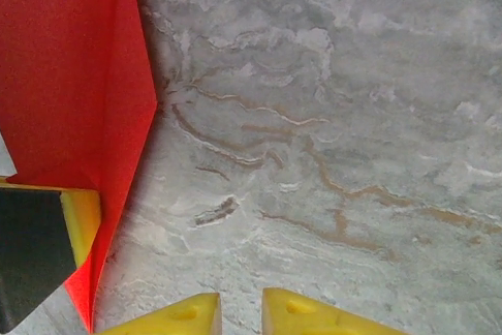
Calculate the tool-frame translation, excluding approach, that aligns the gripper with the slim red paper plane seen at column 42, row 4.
left by 8.6 centimeters, then up by 5.8 centimeters
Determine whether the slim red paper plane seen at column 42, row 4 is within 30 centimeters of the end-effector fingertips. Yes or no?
yes
